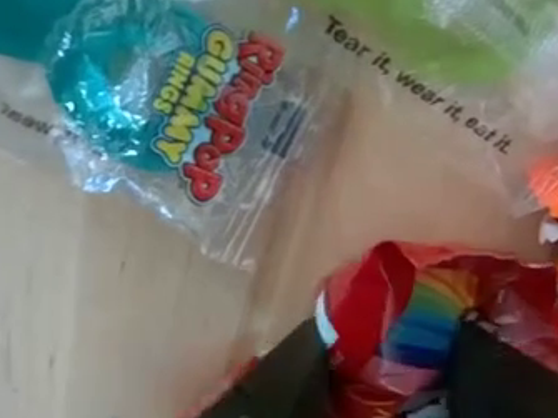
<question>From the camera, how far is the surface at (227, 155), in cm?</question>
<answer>8.9 centimeters</answer>
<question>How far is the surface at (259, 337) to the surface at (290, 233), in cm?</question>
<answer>2.4 centimeters</answer>
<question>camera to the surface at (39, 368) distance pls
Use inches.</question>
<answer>4.3 inches</answer>
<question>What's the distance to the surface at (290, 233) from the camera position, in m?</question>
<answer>0.098 meters</answer>
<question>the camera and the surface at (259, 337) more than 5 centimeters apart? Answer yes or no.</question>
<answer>Yes</answer>
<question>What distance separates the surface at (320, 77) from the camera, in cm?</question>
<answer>8.7 centimeters</answer>
